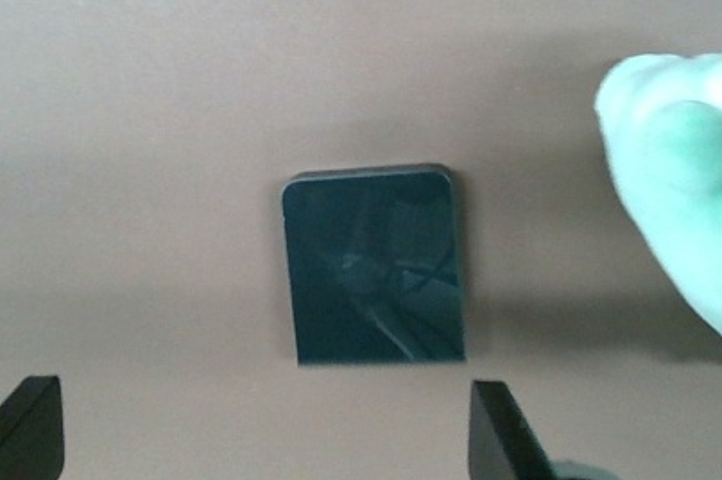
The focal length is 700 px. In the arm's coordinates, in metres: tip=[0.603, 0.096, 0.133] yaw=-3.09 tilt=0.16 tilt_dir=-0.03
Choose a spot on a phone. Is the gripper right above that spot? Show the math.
Phone: pixel (375, 267)
Where the gripper would land: (339, 253)
Offset right in the image ≈ 0.015 m
Offset up in the image ≈ -0.006 m
Image right, in the arm's axes = (cos(yaw), sin(yaw)) = (cos(-3.09), sin(-3.09)) = (-0.999, -0.052)
Image up, in the arm's axes = (-sin(yaw), cos(yaw)) = (0.052, -0.999)
Move = offset right × image right + offset up × image up = 0.015 × (-0.999, -0.052) + (-0.006) × (0.052, -0.999) = (-0.015, 0.005) m
New position = tip + move = (0.603, 0.096) + (-0.015, 0.005) = (0.588, 0.101) m
Distance to move = √((-0.015)² + 0.005²) = 0.016 m
Lined up (within 0.02 m)? 0.016 < 0.02, so yes
